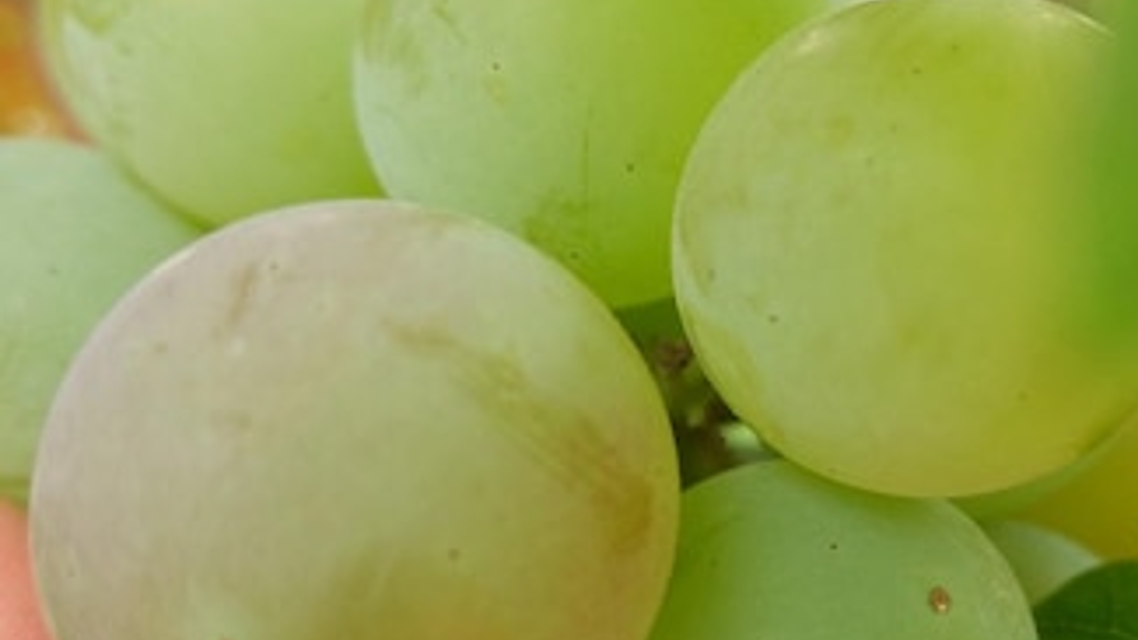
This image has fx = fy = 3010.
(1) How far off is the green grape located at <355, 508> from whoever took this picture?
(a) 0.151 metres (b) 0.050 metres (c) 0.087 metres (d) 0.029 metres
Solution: c
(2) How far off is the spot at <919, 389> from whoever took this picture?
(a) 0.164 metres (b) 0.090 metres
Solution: b
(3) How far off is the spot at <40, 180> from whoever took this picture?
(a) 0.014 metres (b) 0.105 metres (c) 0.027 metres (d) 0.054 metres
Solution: b
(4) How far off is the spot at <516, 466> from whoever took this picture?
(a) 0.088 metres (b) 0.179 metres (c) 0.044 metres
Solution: a
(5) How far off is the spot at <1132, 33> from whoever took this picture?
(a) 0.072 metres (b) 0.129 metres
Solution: a
